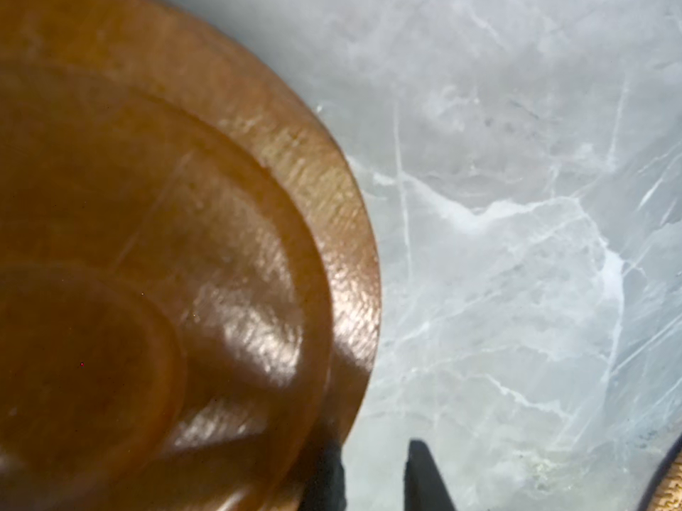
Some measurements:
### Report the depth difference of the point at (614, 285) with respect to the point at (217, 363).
Around 6.4 centimeters

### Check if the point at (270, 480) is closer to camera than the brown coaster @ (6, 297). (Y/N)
N

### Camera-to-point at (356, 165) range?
Around 9.0 centimeters

